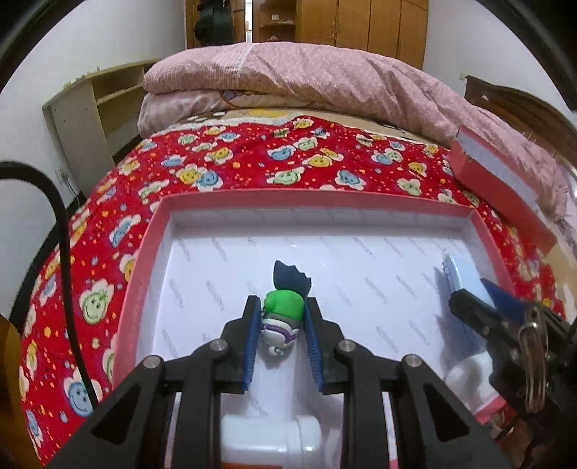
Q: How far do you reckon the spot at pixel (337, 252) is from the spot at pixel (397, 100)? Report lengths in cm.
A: 58.6 centimeters
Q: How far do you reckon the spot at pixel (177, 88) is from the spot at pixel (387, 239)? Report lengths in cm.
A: 63.9 centimeters
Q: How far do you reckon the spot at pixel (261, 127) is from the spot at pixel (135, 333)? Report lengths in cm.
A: 35.9 centimeters
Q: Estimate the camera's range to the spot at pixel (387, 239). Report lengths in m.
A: 0.165 meters
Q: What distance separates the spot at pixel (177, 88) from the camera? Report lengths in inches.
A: 17.8 inches
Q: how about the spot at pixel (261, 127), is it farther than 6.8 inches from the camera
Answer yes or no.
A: yes
